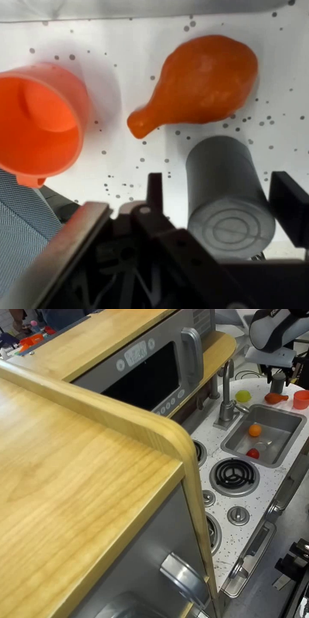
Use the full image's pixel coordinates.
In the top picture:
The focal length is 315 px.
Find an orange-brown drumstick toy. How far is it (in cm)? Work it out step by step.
Pixel: (205, 81)
Edges: (181, 44), (199, 123)
Apparent size = √((199 − 181)² + (123 − 44)²) = 81 px
Physical size ≈ 4.1 cm
Distance = focal length × physical size ÷ apparent size = 315 × 4.1 ÷ 81 = 15.9 cm
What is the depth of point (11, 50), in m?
0.176
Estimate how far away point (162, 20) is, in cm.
16.3
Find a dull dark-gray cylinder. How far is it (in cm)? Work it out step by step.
Pixel: (221, 176)
Edges: (188, 212), (260, 186)
Apparent size = √((260 − 188)² + (212 − 186)²) = 77 px
Physical size ≈ 4.0 cm
Distance = focal length × physical size ÷ apparent size = 315 × 4.0 ÷ 77 = 16.4 cm
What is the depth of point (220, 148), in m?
0.185
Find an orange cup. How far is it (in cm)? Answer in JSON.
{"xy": [26, 124], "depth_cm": 19.0}
